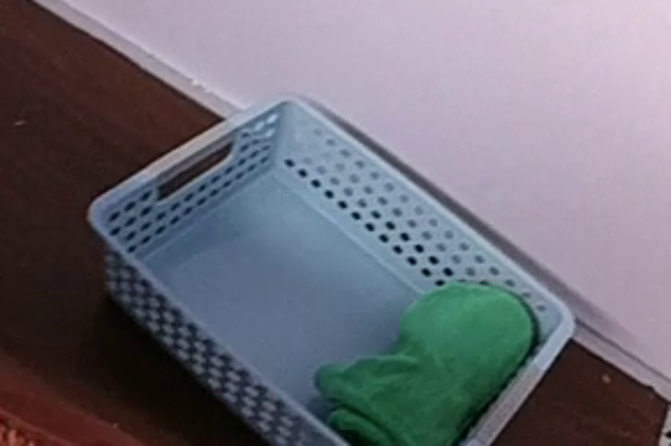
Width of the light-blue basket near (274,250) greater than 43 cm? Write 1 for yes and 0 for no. 0
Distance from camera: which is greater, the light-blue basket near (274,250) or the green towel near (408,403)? light-blue basket
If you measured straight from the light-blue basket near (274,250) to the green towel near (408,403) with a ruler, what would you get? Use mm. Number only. 190
